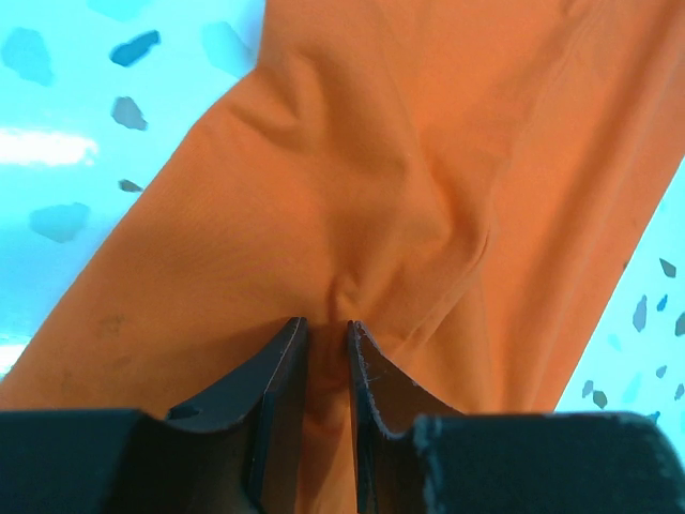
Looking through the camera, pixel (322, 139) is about 141 mm away.
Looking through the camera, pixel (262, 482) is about 64 mm away.
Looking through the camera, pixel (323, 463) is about 154 mm away.
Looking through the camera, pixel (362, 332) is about 129 mm away.
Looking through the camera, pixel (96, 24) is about 121 mm away.
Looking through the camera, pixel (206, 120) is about 128 mm away.
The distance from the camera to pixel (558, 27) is 175 mm.
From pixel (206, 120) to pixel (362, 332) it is 81 mm.
